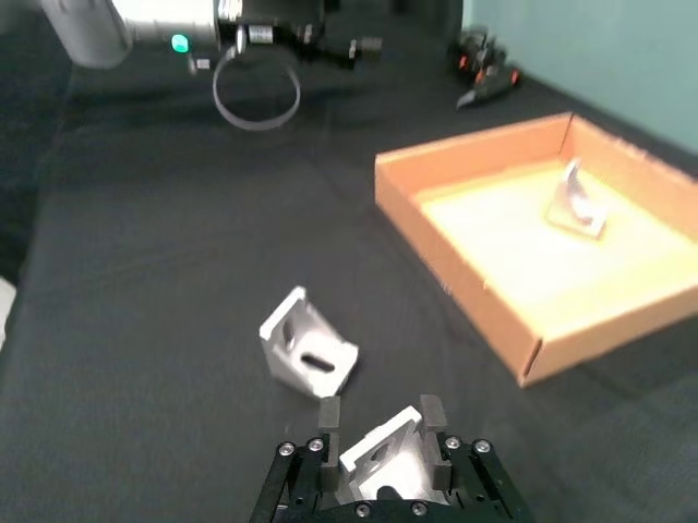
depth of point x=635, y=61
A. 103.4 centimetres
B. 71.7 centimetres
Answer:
B.
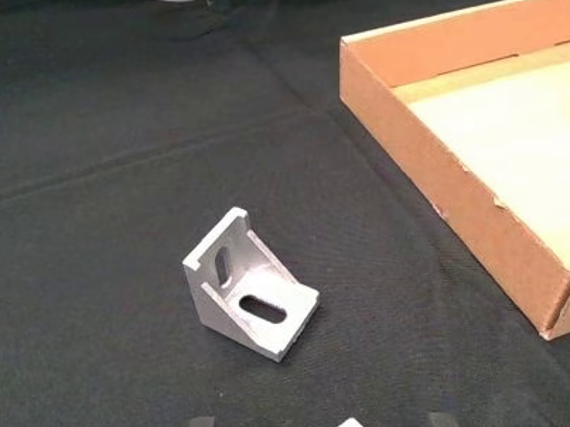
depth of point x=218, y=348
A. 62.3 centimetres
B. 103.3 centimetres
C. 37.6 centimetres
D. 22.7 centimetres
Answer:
D.
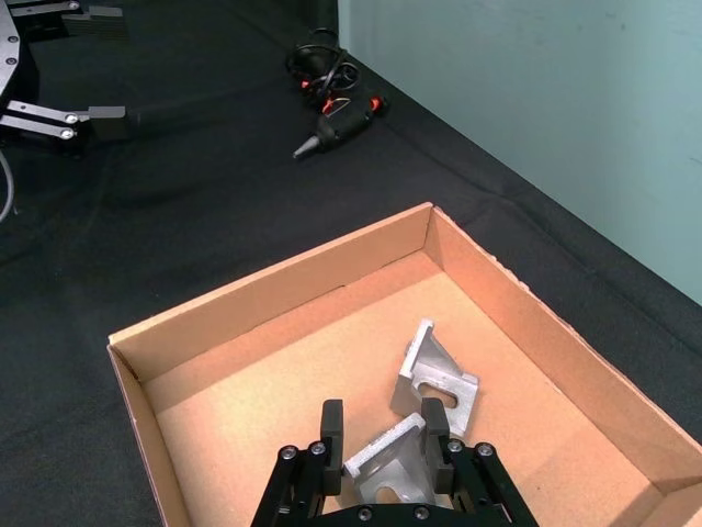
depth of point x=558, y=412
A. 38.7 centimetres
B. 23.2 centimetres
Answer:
B.
